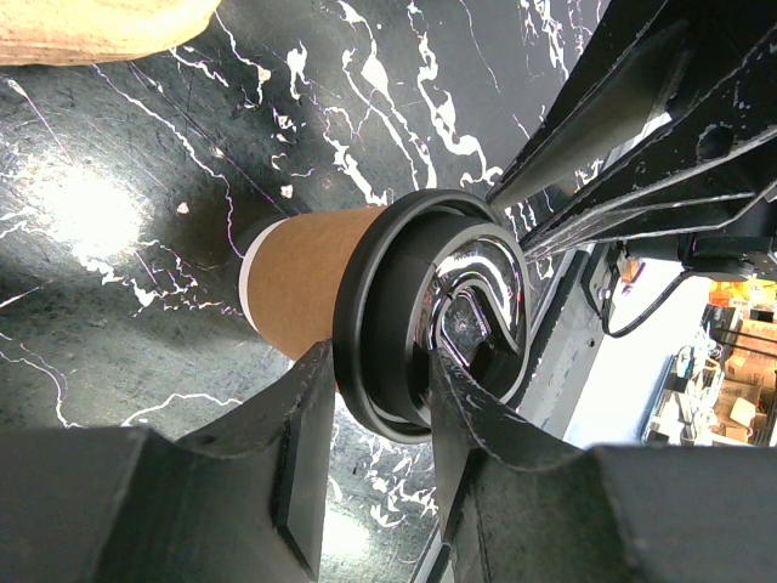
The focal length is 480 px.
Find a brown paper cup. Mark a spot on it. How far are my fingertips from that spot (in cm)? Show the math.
Where the fingertips would meet: at (384, 357), depth ≈ 14.9 cm
Brown paper cup: at (293, 267), depth ≈ 17.1 cm
Ahead = object depth - fingertip depth = 17.1 - 14.9 = 2.2 cm
Right of the fingertips ≈ -3.3 cm
Down from the fingertips ≈ -2.9 cm
Total distance = √(ahead² + right² + down²) = √(2.2² + (-3.3)² + (-2.9)²) = 4.9 cm
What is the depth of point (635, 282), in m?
0.589
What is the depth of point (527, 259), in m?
0.182
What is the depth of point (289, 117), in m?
0.211
